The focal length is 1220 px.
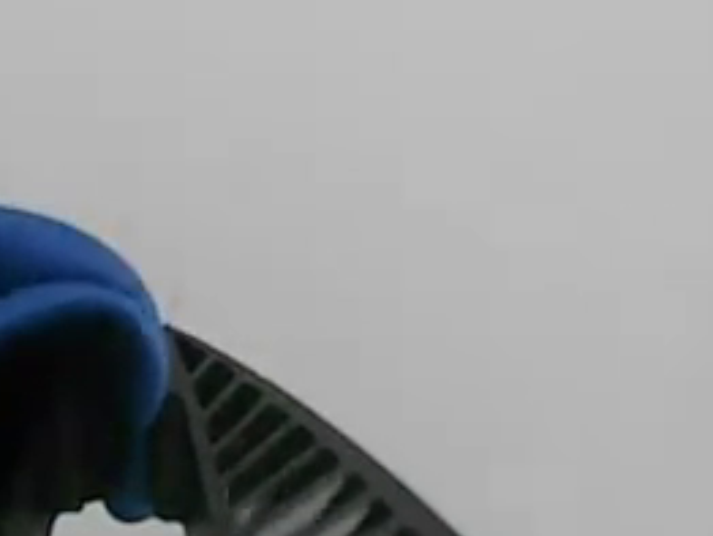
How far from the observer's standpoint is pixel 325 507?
0.10m

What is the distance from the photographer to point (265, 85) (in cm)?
33.7

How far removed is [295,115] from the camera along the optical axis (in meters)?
0.34

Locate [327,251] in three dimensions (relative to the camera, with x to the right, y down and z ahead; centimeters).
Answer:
(-0.8, -0.4, 34.3)

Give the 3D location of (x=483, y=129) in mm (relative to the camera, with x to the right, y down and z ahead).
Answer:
(36, -39, 351)

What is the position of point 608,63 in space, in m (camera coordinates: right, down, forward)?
(0.072, -0.059, 0.358)

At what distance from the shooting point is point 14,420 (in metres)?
0.11

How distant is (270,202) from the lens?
33.9cm

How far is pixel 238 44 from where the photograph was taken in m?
0.34

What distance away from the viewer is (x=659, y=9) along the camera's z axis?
36.0 cm

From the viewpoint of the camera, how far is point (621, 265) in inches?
14.23

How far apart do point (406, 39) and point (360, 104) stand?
0.02 m

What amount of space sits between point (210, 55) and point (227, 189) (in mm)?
37

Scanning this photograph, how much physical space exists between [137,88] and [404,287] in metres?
0.09

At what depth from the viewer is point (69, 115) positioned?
326 mm
